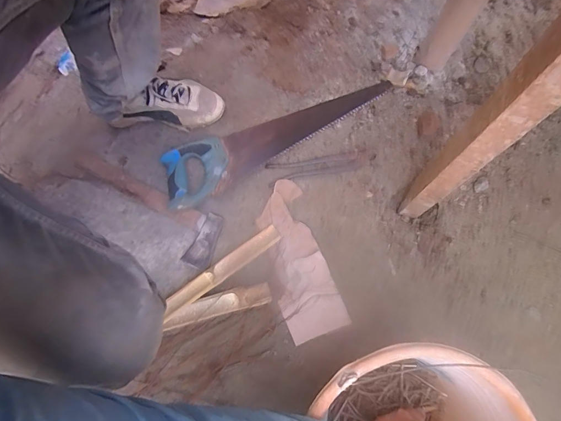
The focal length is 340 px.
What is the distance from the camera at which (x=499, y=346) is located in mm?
579

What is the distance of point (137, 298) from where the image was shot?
1.057 feet

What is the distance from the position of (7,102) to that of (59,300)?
898mm

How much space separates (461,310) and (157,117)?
0.678 metres

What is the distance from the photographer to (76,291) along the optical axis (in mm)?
304

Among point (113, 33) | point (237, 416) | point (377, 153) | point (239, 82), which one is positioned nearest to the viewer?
point (237, 416)

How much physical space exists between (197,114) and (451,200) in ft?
1.731

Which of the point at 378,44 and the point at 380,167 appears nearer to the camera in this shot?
the point at 380,167

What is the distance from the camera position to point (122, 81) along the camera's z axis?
533 mm

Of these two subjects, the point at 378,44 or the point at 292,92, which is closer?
the point at 292,92

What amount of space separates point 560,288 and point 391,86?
0.507 meters

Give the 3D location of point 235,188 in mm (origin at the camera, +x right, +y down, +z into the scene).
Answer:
(-89, -44, 668)

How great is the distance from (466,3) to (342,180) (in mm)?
385

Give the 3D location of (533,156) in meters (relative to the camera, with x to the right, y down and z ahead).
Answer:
(0.518, -0.110, 0.684)

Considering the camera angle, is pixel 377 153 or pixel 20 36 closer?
pixel 20 36

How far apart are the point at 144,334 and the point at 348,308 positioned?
14.46 inches

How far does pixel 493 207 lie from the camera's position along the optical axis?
0.649 m

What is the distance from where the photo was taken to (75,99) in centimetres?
79.4

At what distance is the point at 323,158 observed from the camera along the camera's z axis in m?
0.670

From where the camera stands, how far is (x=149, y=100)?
618 mm

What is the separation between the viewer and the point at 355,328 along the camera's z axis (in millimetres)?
576

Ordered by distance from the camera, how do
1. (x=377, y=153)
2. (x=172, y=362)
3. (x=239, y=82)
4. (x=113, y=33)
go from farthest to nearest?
(x=239, y=82) → (x=377, y=153) → (x=172, y=362) → (x=113, y=33)

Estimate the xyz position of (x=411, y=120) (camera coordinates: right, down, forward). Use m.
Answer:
(0.269, -0.186, 0.690)
